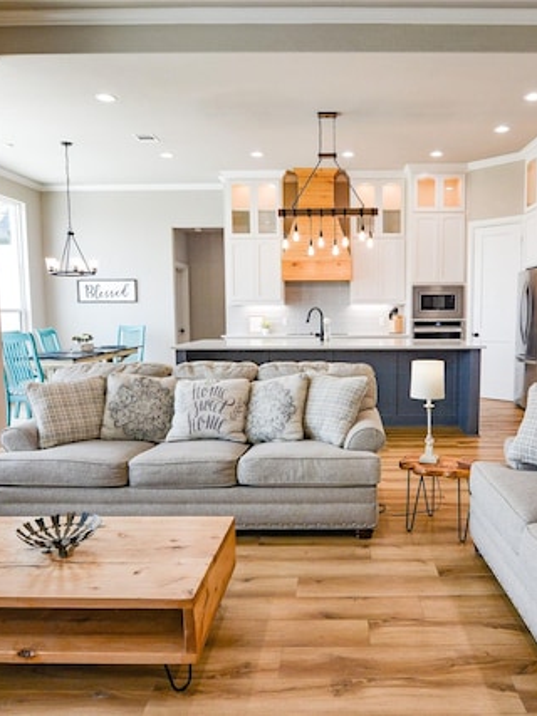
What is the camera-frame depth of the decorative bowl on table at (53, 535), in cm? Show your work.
Opposite edges: (16, 536), (101, 524)
True size across the line of sight ~ 31.8 cm
Apparent size = sqrt((101 - 16)**2 + (536 - 524)**2) = 86 px
Focal length ~ 520 px
Distance = focal length * true size / apparent size = 520 * 31.8 / 86 = 192.3 cm
